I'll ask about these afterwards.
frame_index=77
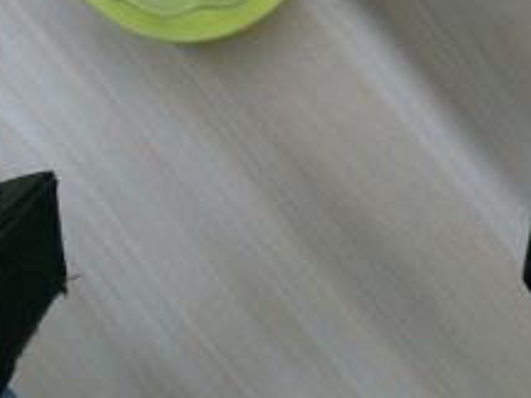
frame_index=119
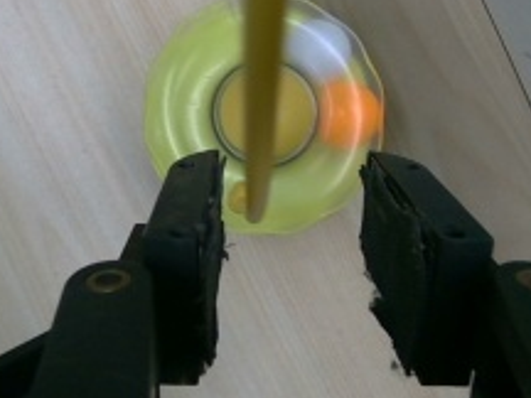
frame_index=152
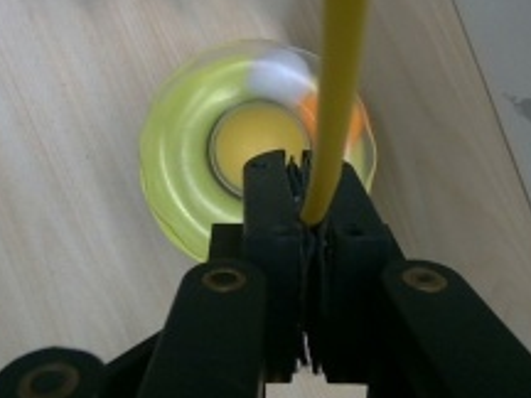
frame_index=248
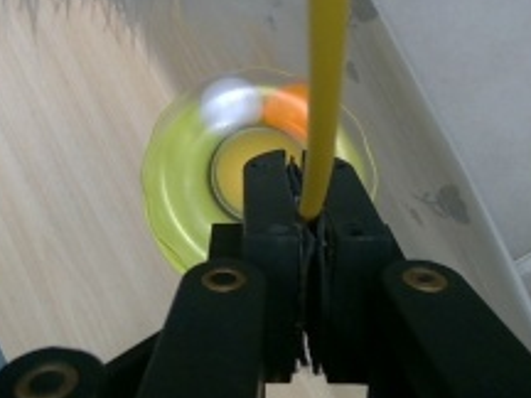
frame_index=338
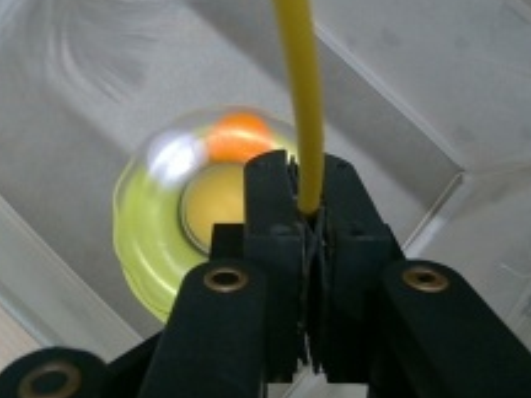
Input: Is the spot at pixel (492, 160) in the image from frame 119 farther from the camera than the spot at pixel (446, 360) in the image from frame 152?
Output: yep
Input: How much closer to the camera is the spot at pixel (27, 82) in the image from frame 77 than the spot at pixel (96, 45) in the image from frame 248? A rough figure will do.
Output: 19 centimetres
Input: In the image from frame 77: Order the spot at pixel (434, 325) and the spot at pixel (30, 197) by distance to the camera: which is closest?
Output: the spot at pixel (30, 197)
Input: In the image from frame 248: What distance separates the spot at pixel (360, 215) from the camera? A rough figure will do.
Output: approx. 9 centimetres
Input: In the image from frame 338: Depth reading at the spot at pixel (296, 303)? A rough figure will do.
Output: approx. 9 centimetres
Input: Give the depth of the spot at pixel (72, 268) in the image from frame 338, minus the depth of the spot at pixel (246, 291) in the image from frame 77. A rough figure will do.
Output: 18 centimetres
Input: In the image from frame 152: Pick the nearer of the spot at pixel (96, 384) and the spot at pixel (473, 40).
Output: the spot at pixel (96, 384)
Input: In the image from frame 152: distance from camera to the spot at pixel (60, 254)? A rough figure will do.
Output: approx. 25 centimetres
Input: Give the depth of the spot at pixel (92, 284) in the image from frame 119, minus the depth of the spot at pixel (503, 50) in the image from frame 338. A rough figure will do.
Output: -25 centimetres
